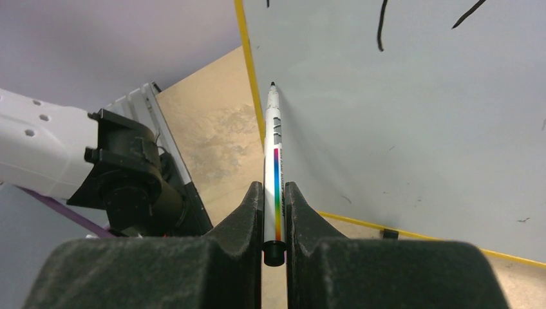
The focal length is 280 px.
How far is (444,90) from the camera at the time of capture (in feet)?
0.583

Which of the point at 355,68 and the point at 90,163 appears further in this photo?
the point at 90,163

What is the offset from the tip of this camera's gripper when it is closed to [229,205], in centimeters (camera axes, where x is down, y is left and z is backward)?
(3.4, 6.0, -21.0)

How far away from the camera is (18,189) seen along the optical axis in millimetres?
485

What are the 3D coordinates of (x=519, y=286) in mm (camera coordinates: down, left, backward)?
(110, -208, -239)

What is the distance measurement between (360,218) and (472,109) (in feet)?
0.471

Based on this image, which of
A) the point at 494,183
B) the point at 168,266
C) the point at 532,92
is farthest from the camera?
the point at 494,183

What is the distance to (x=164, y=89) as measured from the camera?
0.570 meters

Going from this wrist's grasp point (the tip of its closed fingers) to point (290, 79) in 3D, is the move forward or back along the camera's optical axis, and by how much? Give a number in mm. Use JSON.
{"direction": "forward", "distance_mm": 71}

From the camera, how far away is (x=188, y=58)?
544 mm

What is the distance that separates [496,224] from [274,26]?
23.0 centimetres

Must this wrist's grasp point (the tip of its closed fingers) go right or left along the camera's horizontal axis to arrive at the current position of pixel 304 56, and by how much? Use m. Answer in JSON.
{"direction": "right", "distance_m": 0.021}

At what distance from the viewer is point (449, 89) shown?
0.176 meters

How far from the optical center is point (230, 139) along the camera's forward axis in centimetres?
41.8

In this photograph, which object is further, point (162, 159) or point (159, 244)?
point (162, 159)

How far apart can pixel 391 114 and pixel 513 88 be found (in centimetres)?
6.9

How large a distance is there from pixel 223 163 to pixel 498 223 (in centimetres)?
31.3

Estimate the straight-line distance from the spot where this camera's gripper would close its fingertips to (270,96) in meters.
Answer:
0.088

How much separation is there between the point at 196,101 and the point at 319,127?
1.040ft

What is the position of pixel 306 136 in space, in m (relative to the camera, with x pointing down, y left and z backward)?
(-0.019, -0.025, -0.246)

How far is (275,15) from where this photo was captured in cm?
19.6

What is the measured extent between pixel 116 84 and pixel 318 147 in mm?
451

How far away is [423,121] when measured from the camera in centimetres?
19.5

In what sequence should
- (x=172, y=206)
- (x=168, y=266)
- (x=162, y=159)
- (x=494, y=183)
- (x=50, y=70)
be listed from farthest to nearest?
(x=50, y=70) > (x=162, y=159) > (x=172, y=206) > (x=494, y=183) > (x=168, y=266)

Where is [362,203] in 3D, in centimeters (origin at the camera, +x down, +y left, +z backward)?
(4.2, -8.0, -26.6)

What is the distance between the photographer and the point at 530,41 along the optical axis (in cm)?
14.8

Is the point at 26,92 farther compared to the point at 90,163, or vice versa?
the point at 26,92
